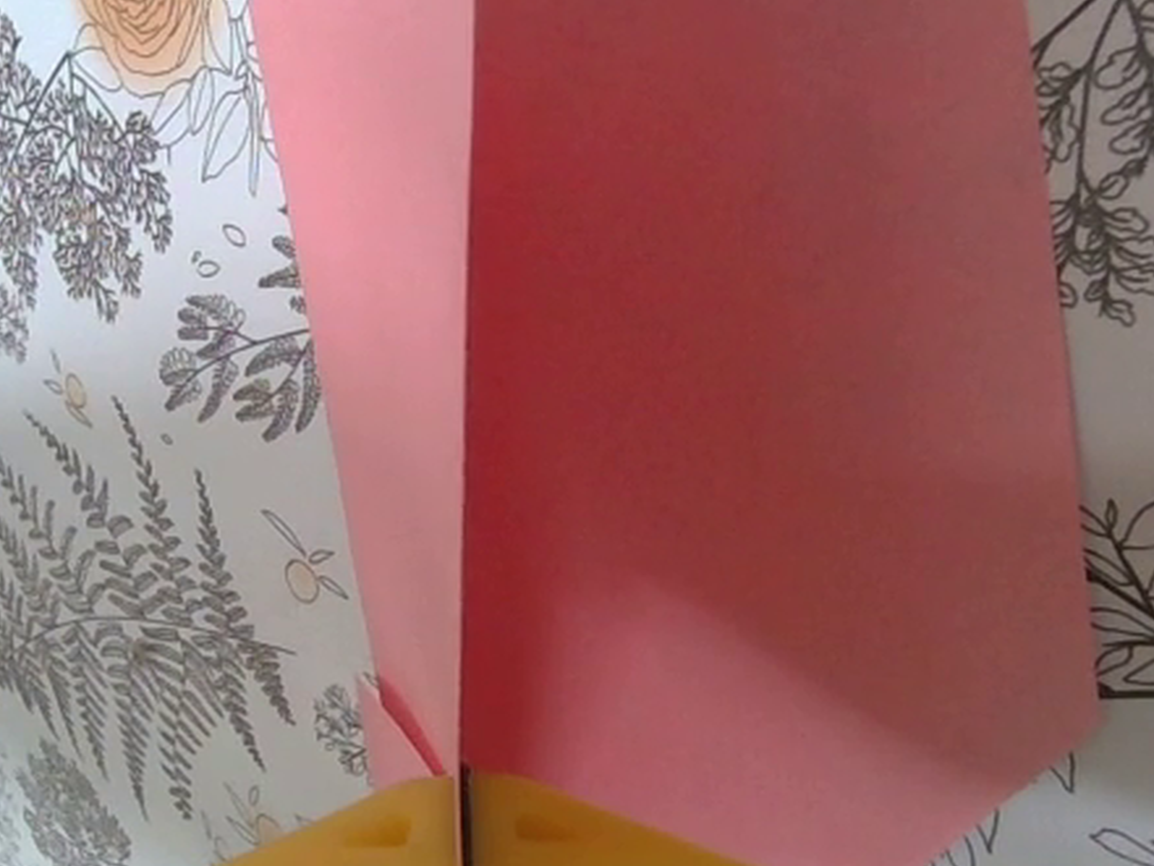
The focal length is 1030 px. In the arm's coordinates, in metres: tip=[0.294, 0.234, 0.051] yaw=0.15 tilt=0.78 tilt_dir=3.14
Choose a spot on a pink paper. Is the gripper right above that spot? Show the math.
Pink paper: at (775, 603)
Where the gripper would land: (685, 662)
Offset right in the picture ≈ 0.010 m
Offset up in the picture ≈ 0.011 m
Picture right, in the arm's axes = (cos(yaw), sin(yaw)) = (cos(0.15), sin(0.15)) = (0.989, 0.149)
Picture up, in the arm's axes = (-sin(yaw), cos(yaw)) = (-0.149, 0.989)
Move = offset right * picture right + offset up * picture up = 0.010 * (0.989, 0.149) + 0.011 * (-0.149, 0.989) = (0.008, 0.012) m
Target = tip + move = (0.294, 0.234) + (0.008, 0.012) = (0.302, 0.246) m
Length of the move = sqrt(0.008^2 + 0.012^2) = 0.014 m
Lined up (within 0.02 m)? 0.014 < 0.02, so yes
